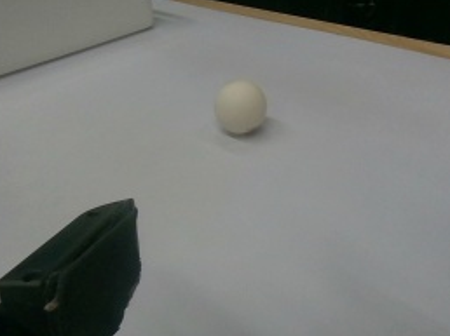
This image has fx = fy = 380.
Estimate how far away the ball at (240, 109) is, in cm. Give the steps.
Real size: about 3.9 cm
Edges: (240, 80), (240, 134)
Size in pixels = 134 - 80 = 54 px
Distance = focal length * real size / size in pixels = 380 * 3.9 / 54 = 27.4 cm
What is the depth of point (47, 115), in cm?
33.1
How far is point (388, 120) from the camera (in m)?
0.308
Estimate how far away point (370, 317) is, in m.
0.176
